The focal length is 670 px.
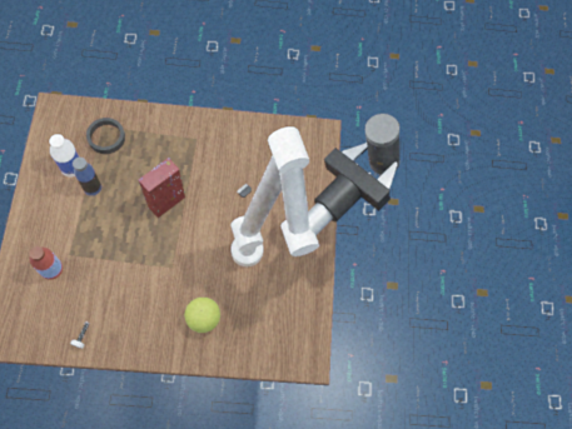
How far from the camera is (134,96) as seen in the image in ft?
9.241

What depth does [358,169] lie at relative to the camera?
132.8 centimetres

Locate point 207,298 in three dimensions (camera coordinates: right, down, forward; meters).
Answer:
(-0.182, 0.193, 1.554)

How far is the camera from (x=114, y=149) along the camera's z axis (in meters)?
1.728

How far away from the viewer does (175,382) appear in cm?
239.3

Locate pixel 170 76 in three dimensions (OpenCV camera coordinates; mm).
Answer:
(-487, -583, 2862)

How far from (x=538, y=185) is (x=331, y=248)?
57.13 inches

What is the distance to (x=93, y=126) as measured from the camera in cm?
174.1

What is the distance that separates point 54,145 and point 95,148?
0.144m

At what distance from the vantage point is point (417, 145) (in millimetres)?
2800

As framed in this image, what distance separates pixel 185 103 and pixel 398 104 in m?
0.904

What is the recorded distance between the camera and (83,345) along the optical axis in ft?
5.047

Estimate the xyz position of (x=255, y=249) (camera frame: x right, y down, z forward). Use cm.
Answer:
(-7.2, 8.4, 162.1)

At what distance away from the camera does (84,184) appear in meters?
1.629

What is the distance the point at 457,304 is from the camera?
2.550 metres

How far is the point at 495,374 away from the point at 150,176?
61.89 inches

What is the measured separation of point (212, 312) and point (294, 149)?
519 mm
